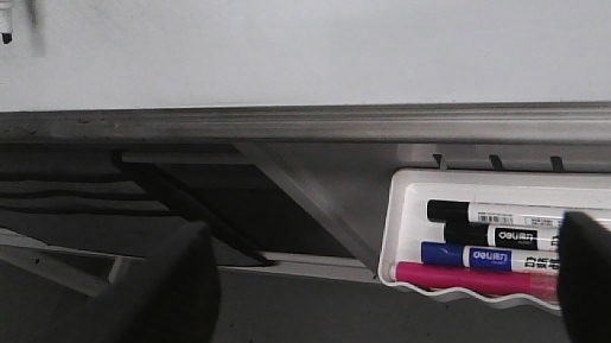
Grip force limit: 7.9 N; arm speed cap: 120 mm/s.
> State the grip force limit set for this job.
7.9 N
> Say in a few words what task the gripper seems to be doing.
Handling whiteboard markers at a tray
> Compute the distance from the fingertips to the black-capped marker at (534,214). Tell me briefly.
Looks like 30.2cm.
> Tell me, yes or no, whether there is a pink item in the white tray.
Yes, a pink item lies in the white tray.
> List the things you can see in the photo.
A white board with a metal edge, a white tray, several markers including black, blue and pink ones, and dark blurry gripper fingers.
